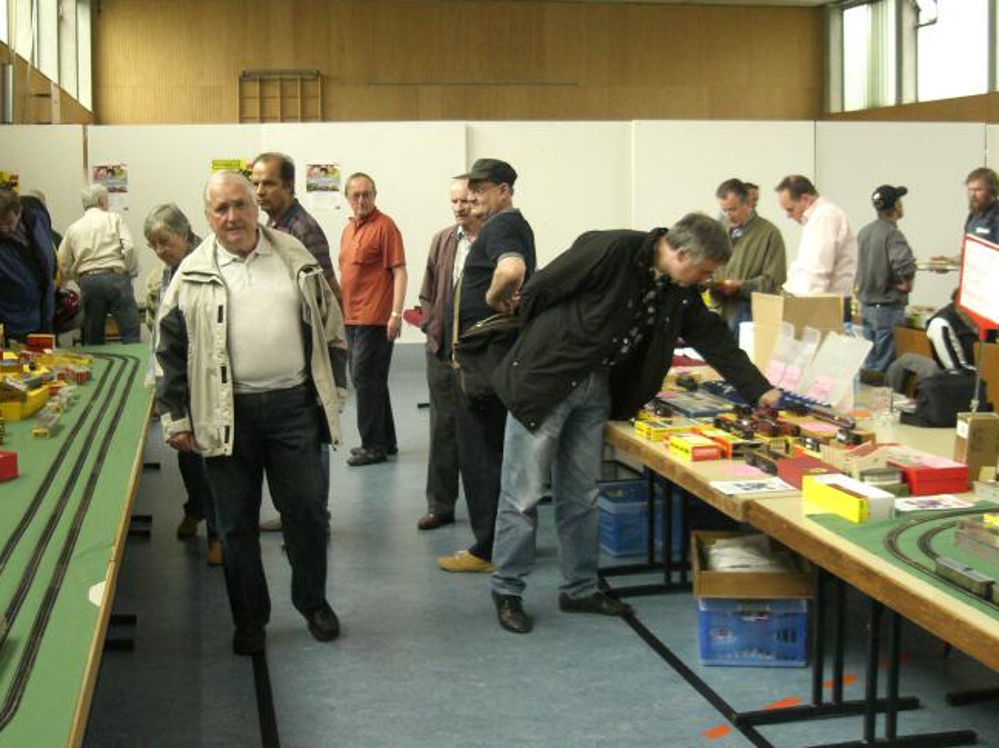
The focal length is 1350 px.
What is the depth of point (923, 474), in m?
4.027
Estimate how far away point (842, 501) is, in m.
3.839
